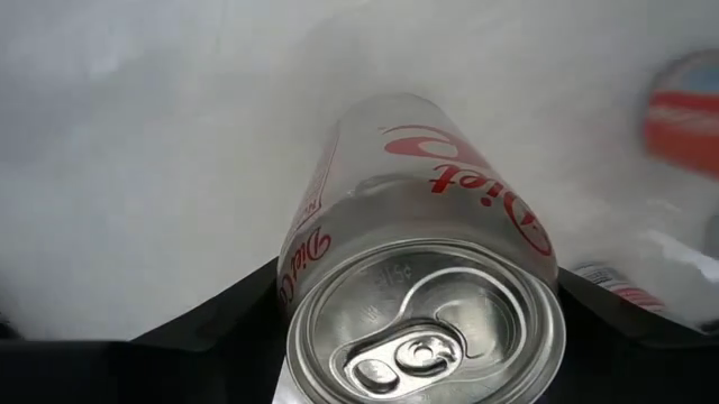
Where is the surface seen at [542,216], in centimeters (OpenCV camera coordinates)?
(11.4, 0.6, 23.1)

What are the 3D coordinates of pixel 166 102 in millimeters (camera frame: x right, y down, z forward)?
(-99, -52, 182)

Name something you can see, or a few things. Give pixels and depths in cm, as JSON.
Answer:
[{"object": "upright silver Diet Coke can", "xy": [421, 282], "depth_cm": 6.7}]

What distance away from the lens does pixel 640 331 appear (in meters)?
0.061

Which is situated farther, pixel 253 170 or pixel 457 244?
pixel 253 170

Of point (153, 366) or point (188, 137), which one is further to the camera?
point (188, 137)

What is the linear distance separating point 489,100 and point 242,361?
0.597 feet

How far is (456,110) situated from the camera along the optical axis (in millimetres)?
198

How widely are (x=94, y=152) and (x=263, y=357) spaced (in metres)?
0.177

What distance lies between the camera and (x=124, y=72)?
0.175 metres

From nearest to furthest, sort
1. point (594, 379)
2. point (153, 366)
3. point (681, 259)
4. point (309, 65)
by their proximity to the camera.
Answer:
point (153, 366)
point (594, 379)
point (309, 65)
point (681, 259)

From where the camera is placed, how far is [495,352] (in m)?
0.074

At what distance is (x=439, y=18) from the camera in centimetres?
17.7

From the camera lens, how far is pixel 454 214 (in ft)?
0.225

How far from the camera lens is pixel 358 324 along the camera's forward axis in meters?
0.071

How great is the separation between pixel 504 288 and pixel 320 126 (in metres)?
0.147

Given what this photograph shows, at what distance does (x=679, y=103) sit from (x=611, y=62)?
0.039 meters

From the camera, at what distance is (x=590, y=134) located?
212 mm
